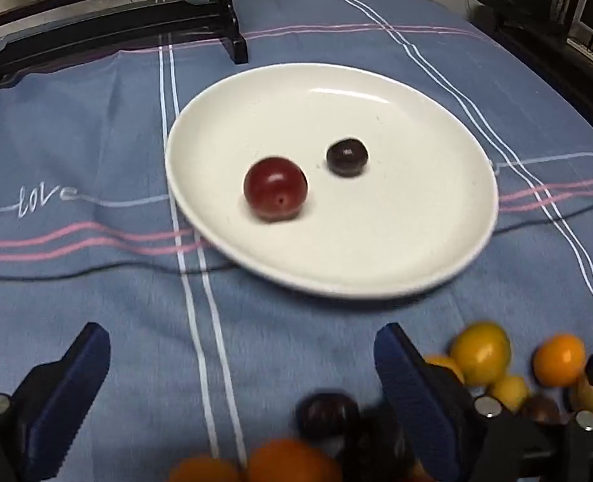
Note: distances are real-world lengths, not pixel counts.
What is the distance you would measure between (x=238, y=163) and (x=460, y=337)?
20.5cm

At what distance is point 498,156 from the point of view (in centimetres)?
33.6

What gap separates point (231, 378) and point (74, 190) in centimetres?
18.7

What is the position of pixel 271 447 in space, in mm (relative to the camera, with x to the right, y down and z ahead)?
(-8, 90, 153)

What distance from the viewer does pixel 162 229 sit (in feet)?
0.854

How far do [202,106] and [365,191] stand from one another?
0.150 meters

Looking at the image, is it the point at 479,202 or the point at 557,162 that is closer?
the point at 479,202

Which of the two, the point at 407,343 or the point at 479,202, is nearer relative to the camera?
the point at 407,343

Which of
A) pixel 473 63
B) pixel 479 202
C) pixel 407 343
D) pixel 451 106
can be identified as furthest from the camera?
pixel 473 63

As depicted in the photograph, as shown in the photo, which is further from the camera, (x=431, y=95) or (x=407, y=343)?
(x=431, y=95)

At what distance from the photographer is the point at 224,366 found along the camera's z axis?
8.11 inches

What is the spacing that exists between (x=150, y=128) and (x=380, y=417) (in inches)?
11.91

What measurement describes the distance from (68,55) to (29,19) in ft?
2.330

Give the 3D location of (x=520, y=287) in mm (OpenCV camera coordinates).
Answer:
(167, 36, 252)

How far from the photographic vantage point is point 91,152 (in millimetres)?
300

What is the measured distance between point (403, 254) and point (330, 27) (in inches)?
14.51

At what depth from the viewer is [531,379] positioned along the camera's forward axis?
210mm

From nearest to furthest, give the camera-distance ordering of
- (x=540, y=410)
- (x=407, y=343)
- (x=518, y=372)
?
(x=407, y=343) < (x=540, y=410) < (x=518, y=372)

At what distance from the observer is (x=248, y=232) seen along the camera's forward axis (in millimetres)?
258

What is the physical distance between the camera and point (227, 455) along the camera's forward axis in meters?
0.176

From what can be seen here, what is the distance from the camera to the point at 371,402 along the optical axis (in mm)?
202

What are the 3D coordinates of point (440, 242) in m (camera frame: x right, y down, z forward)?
(0.103, 0.002, 0.264)

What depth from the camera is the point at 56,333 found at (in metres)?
0.201
